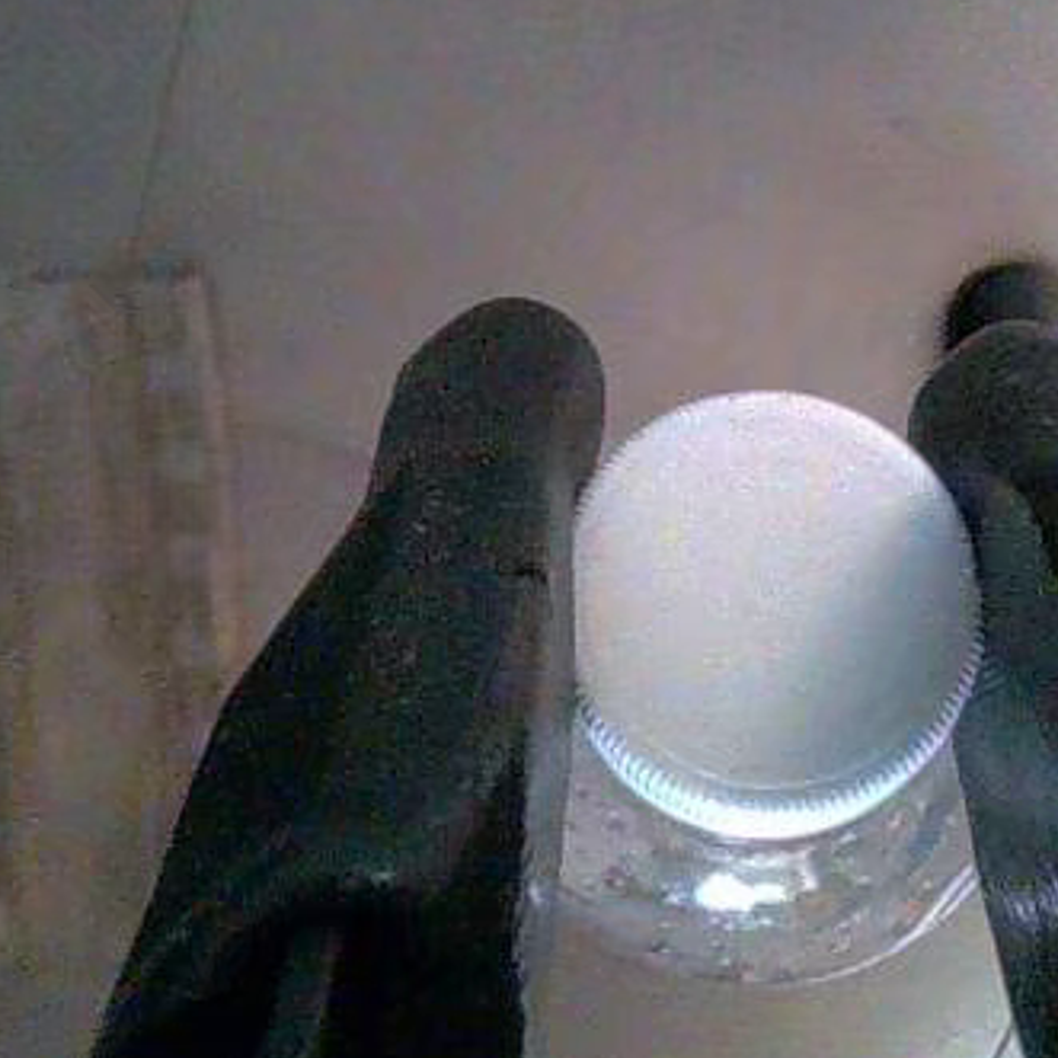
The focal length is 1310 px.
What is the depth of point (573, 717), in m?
0.083
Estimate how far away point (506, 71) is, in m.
0.631
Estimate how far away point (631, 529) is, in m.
0.087
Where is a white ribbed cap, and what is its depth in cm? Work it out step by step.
Position in the image: (775, 592)
Edge pixels: (776, 394), (776, 839)
Apparent size = 839 - 394 = 445 px
Real size ~ 2.9 cm
Depth = focal length * real size / apparent size = 1310 * 2.9 / 445 = 8.5 cm
